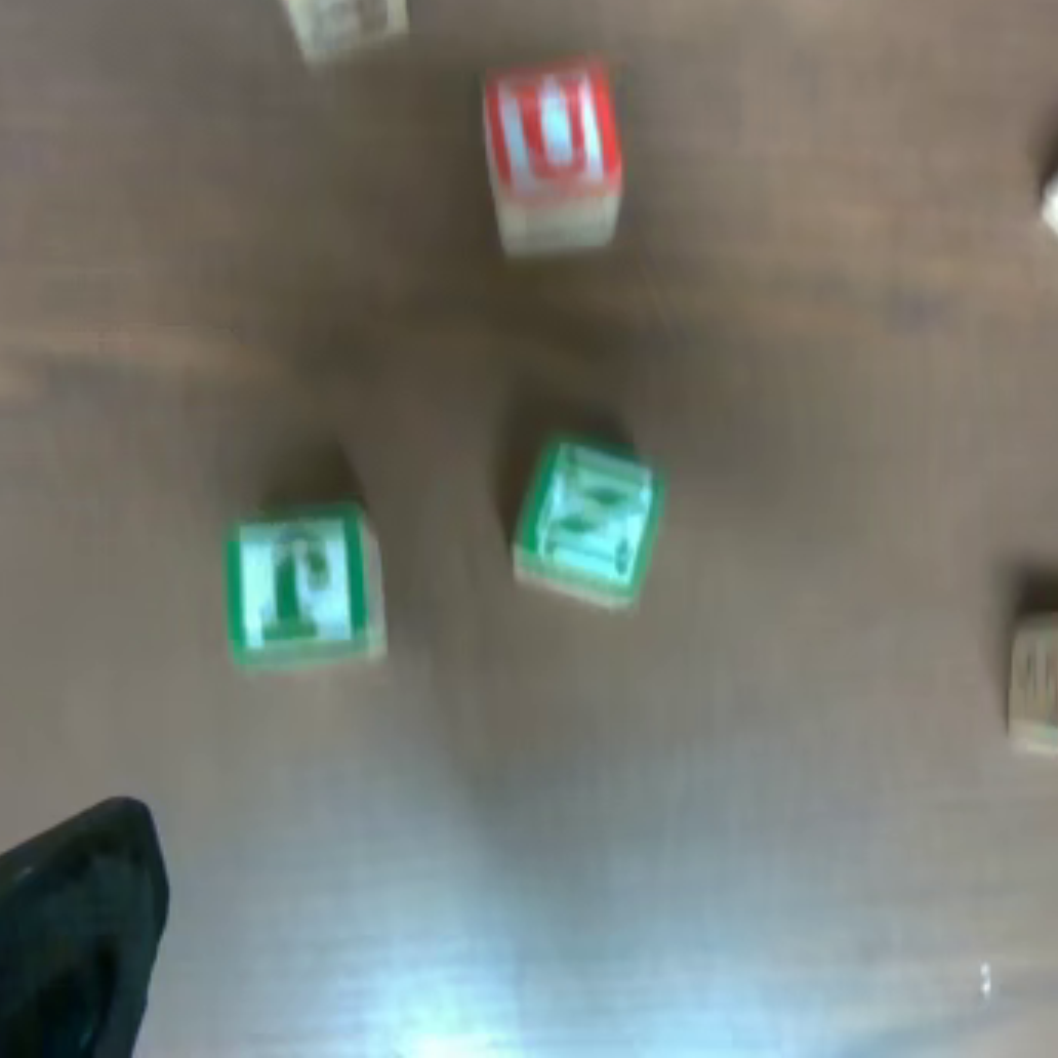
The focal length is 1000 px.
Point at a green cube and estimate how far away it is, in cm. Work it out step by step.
Position in the image: (588, 524)
Endpoints: (526, 500), (654, 543)
Apparent size = sqrt((654 - 526)^2 + (543 - 500)^2) = 135 px
True size ≈ 3.1 cm
Distance from the camera = focal length * true size / apparent size = 1000 * 3.1 / 135 = 23.0 cm
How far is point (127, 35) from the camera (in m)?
0.27
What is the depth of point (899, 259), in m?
0.28
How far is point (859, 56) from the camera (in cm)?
29.0
